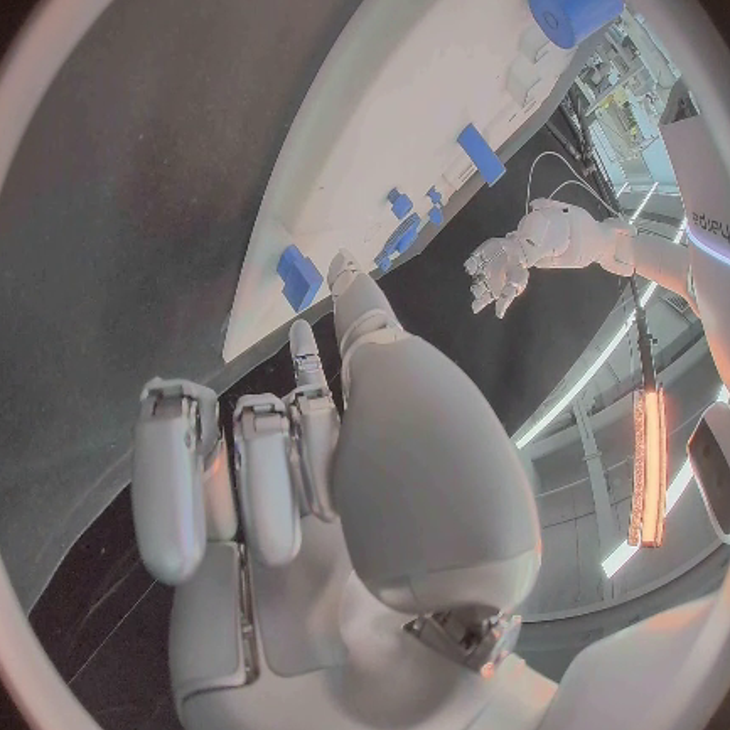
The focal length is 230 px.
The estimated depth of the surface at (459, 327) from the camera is 43.9 inches.
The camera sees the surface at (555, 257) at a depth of 12.2 inches.
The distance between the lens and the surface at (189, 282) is 3.1 inches.
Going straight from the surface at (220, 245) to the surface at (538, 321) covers 57.9 inches.
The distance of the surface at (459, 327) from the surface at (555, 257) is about 32.3 inches.
